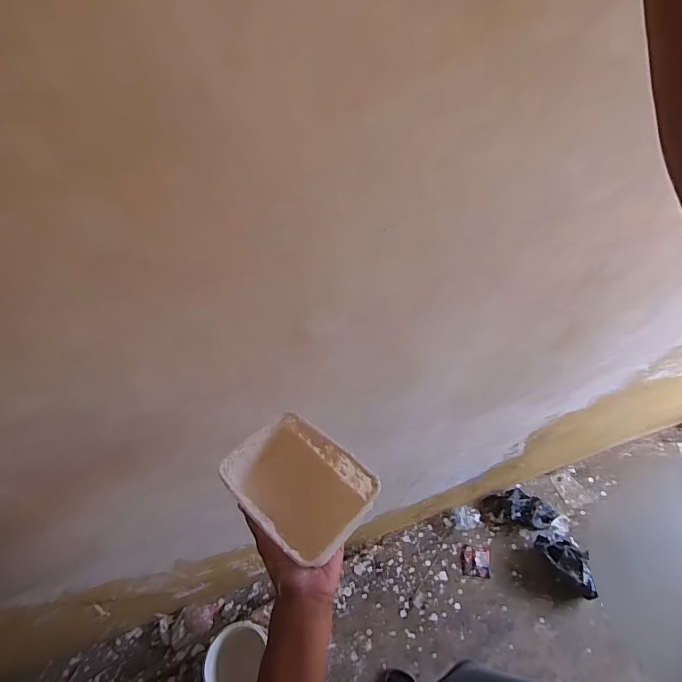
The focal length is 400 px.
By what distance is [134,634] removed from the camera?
1.212 meters

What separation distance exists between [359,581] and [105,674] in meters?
0.773

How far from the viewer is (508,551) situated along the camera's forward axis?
134.9 centimetres

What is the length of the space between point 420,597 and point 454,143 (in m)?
1.355

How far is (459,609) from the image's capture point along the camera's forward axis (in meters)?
1.256

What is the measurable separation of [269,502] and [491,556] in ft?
3.803

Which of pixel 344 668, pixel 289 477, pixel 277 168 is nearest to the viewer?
pixel 277 168

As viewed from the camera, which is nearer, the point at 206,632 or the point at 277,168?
the point at 277,168

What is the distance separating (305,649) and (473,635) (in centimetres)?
110.5

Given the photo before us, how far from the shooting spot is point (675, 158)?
0.134 m

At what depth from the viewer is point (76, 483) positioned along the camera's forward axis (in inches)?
25.75

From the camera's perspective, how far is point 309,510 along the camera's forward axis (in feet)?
1.639

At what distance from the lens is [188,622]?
1234 mm

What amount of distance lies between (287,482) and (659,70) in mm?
492

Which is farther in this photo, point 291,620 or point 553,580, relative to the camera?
point 553,580

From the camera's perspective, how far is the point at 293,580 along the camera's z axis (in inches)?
16.55

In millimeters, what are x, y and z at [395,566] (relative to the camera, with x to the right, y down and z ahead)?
(181, 751, 1340)

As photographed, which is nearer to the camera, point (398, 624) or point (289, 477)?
point (289, 477)

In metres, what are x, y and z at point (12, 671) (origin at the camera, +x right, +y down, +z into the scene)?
(-0.994, 0.999, 1.220)

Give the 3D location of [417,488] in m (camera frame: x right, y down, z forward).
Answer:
(0.213, 0.412, 1.124)

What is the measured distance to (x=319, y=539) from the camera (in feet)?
1.591

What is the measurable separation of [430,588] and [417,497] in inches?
15.06

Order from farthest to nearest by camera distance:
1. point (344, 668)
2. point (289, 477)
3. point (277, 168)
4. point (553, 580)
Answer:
point (553, 580) → point (344, 668) → point (289, 477) → point (277, 168)
